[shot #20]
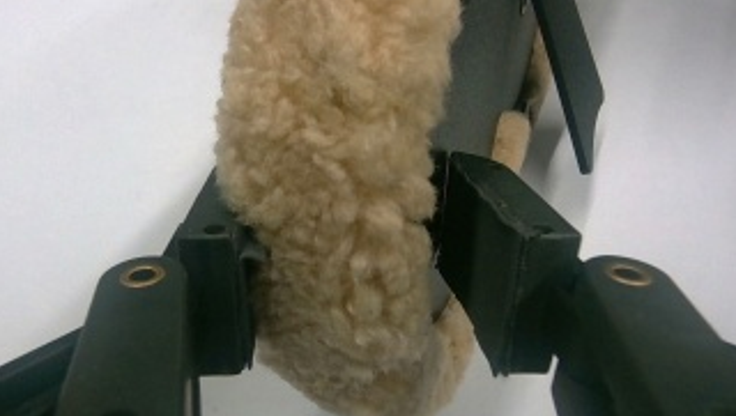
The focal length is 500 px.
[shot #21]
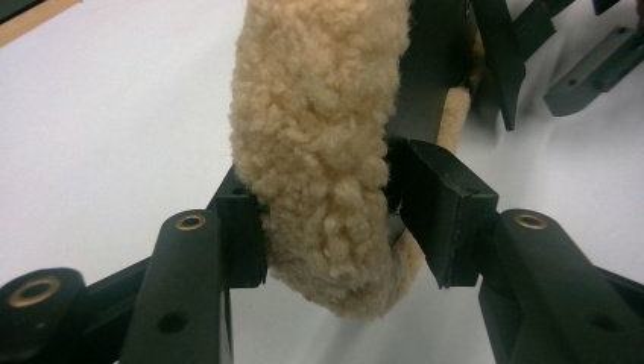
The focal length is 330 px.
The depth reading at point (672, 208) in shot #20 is 202 mm.
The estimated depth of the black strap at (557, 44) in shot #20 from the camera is 191 mm.
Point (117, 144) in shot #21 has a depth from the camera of 206 mm.
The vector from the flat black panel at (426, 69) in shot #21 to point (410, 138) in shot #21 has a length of 24 mm.
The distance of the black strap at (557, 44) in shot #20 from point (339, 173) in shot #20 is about 145 mm.
